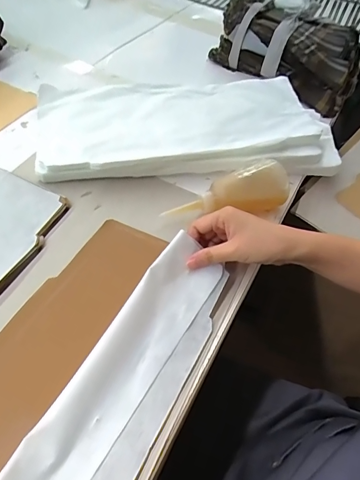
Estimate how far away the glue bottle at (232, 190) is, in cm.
51.0
